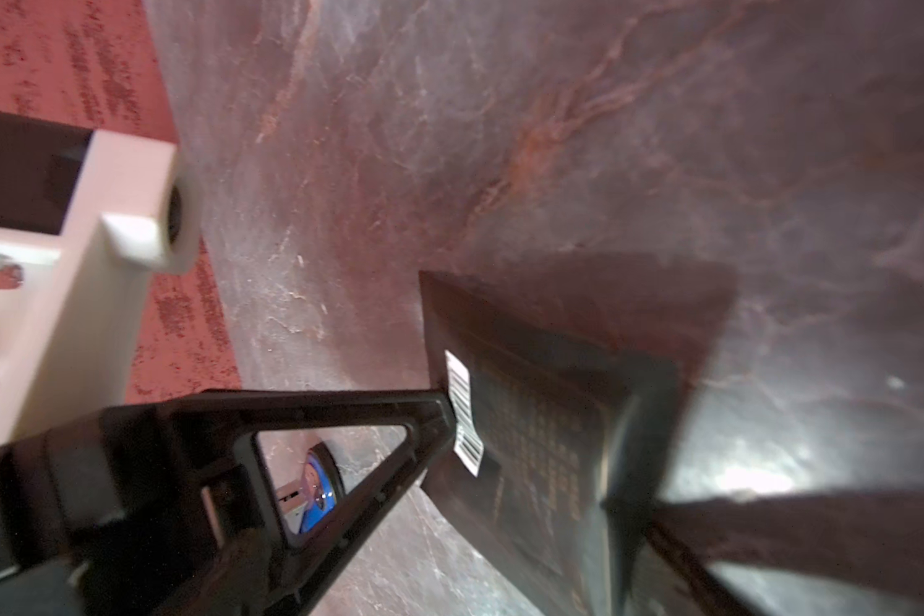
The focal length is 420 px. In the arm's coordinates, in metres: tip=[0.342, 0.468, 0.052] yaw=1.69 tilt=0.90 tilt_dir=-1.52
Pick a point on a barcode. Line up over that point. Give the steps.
Barcode: pixel (467, 444)
Spot straight below the gripper: (546, 479)
Gap right in the image ≈ -0.027 m
Gap up in the image ≈ -0.004 m
Image right, in the arm's axes = (cos(yaw), sin(yaw)) = (cos(1.69), sin(1.69)) = (-0.119, 0.993)
Image up, in the arm's axes = (-sin(yaw), cos(yaw)) = (-0.993, -0.119)
Move = gap right × image right + gap up × image up = -0.027 × (-0.119, 0.993) + (-0.004) × (-0.993, -0.119) = (0.007, -0.026) m
New position = tip + move = (0.342, 0.468) + (0.007, -0.026) = (0.349, 0.442) m
Length of the move = √(0.007² + (-0.026)²) = 0.027 m
Lined up to begin with (within 0.02 m)? 0.027 ≥ 0.02, so no
